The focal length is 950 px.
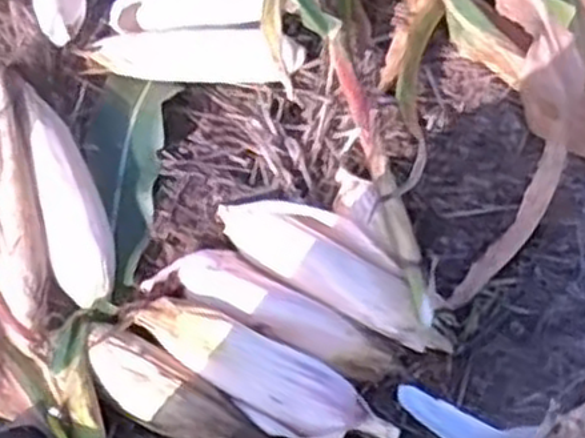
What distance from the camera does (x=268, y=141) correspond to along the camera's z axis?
103.0cm

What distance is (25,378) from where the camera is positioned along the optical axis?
2.963 ft

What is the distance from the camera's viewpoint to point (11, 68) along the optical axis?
98.3cm

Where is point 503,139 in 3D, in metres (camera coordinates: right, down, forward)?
(0.228, -0.087, 1.036)

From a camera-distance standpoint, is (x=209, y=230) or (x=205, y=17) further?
(x=205, y=17)

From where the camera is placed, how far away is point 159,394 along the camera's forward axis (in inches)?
33.07

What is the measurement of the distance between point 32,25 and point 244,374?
1.569 feet

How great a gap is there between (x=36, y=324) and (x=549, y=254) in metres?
0.502

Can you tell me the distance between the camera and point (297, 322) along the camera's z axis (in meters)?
0.875

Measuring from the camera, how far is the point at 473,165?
40.06 inches

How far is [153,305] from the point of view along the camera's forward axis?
863 mm

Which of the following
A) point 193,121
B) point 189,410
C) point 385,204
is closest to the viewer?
point 189,410

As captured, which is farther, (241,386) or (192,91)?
(192,91)

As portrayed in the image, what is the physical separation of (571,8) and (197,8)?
1.353 feet

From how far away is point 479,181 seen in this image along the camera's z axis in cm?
100.7

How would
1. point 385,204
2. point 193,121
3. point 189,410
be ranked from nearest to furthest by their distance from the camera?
point 189,410, point 385,204, point 193,121

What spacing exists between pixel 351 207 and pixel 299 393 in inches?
8.10

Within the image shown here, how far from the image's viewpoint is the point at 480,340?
885 millimetres

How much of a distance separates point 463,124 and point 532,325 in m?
0.255

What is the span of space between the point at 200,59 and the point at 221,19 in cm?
5.4

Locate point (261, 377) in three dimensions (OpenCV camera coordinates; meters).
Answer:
(-0.027, 0.141, 0.839)

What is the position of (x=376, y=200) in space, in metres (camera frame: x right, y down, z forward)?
(0.082, -0.018, 0.928)

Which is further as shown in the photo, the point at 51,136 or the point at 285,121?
the point at 285,121
